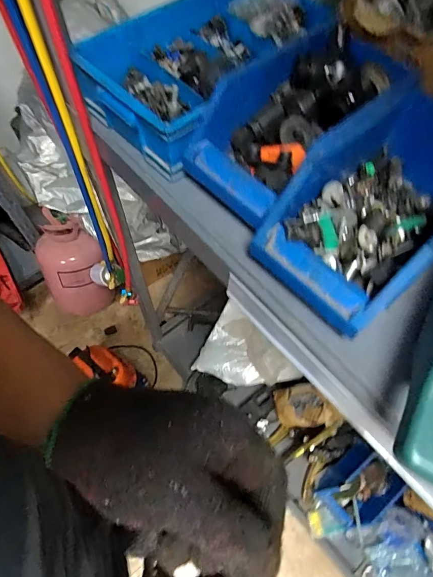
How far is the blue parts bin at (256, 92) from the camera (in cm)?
44.7
